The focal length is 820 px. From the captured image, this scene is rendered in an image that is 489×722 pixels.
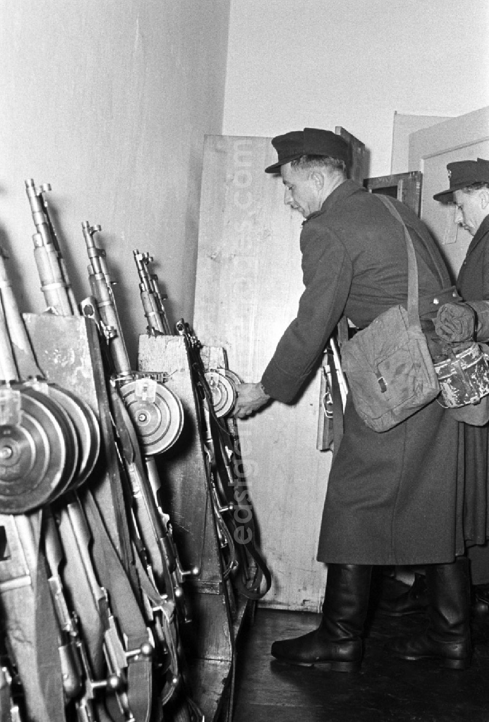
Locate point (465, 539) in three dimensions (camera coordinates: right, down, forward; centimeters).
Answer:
(77, 62, 285)

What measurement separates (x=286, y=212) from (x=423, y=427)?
115 centimetres

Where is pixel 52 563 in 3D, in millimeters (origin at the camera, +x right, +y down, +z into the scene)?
(-252, 266, 1074)

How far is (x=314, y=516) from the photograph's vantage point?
3.20 metres

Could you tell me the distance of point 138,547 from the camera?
1347mm

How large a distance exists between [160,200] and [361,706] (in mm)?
1701

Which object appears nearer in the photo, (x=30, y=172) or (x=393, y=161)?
(x=30, y=172)

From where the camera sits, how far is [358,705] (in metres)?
2.31

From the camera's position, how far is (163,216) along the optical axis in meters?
2.83

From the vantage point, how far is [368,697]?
7.76 ft

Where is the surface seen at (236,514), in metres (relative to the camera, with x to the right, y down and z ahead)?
(-0.03, 0.55, 2.92)

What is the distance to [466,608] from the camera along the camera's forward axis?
105 inches

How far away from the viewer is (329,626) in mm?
2588

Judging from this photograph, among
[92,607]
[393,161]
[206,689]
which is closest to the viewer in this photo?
[92,607]

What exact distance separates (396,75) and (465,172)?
143 cm

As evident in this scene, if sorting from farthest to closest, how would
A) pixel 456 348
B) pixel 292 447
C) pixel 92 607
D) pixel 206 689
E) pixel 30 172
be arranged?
pixel 292 447, pixel 456 348, pixel 206 689, pixel 30 172, pixel 92 607

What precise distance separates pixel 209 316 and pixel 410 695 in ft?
5.17

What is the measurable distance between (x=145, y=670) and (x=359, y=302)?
5.24 ft

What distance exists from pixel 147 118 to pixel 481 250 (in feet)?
4.92

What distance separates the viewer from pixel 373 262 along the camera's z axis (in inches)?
98.2

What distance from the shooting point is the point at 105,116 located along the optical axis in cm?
210

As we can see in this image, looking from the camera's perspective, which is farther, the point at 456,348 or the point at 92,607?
the point at 456,348

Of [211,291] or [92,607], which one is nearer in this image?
[92,607]
